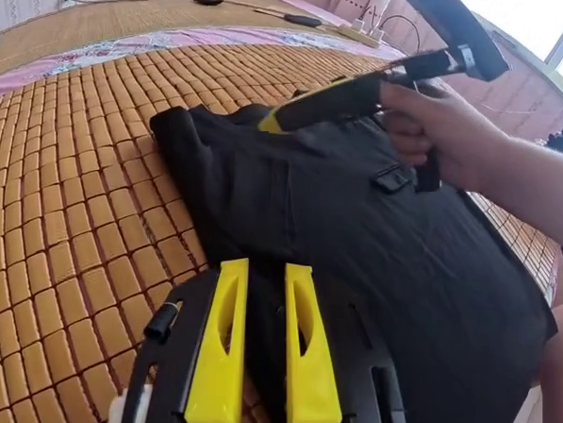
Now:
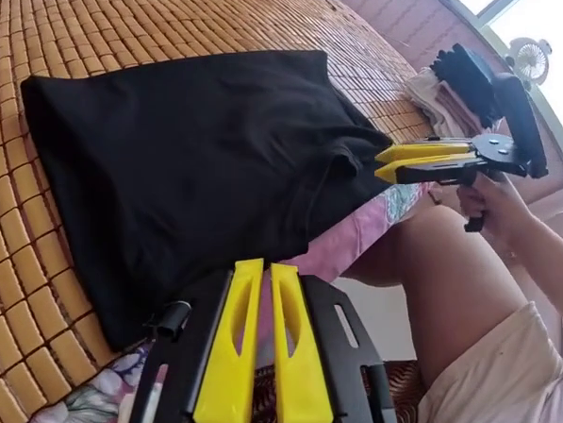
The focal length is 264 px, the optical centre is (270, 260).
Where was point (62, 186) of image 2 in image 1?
out of view
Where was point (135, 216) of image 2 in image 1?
out of view
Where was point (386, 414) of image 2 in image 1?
on the gripper
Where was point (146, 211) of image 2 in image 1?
out of view
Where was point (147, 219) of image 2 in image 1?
out of view
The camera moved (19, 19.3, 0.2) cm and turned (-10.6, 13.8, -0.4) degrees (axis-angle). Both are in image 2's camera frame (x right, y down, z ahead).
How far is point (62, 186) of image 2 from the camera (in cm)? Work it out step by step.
Match in image 1: out of view, so can't triangulate
Depth ≈ 20.9 cm
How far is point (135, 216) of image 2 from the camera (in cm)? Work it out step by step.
Match in image 1: out of view, so can't triangulate
Depth ≈ 23.6 cm
